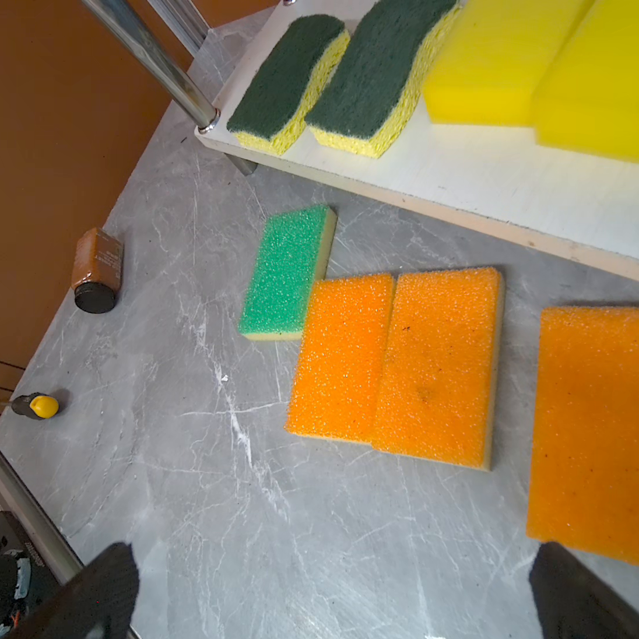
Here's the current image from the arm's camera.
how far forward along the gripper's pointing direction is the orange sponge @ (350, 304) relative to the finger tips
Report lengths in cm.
21 cm in the pointing direction.
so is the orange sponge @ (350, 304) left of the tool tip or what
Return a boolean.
false
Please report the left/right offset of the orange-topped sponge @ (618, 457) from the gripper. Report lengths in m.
Around 0.13 m to the right.
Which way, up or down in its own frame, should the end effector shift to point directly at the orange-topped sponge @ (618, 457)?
Go down.
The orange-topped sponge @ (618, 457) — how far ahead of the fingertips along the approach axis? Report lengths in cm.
Looks like 8 cm.
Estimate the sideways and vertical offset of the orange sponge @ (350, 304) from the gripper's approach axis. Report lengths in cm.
It's 1 cm to the right and 2 cm down.
